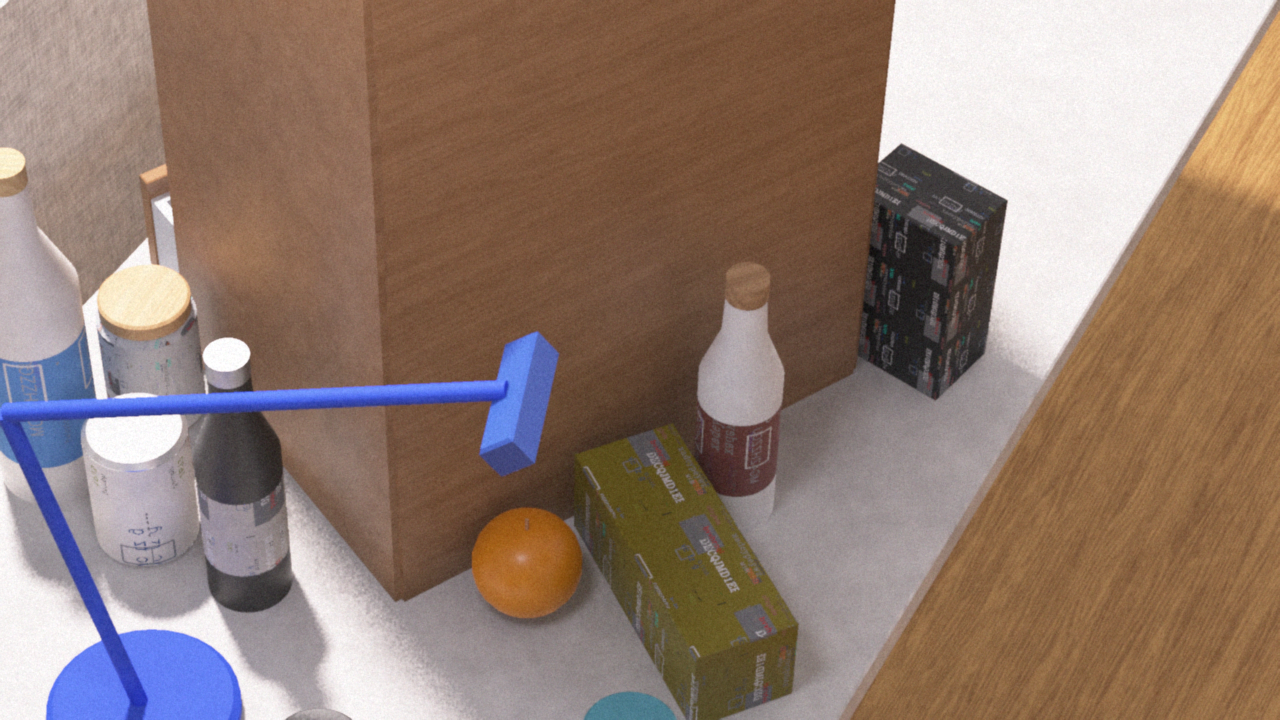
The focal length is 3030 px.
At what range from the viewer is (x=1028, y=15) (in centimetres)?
261.6

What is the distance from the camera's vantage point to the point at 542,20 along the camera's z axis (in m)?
1.851

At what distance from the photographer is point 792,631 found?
2046 millimetres

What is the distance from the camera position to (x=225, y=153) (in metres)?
2.059

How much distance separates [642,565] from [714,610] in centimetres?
6.2

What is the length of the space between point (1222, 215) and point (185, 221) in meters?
1.521

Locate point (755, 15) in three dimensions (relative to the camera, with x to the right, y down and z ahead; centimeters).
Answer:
(7.5, -22.4, 197.2)

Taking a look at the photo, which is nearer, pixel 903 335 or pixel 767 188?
pixel 767 188

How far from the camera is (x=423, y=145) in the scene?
1.857 meters

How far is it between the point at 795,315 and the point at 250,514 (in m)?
0.432

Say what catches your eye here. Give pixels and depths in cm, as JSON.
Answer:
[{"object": "bottle", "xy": [741, 401], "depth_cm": 209.9}]

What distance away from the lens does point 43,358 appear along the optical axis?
2096 mm

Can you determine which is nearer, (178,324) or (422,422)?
(422,422)

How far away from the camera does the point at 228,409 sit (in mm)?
1825

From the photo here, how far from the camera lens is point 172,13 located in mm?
2033

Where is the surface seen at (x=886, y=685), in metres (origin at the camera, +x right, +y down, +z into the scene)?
(0.235, 0.311, 2.890)

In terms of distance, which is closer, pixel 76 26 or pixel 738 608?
pixel 738 608

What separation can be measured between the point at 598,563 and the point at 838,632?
0.179 meters
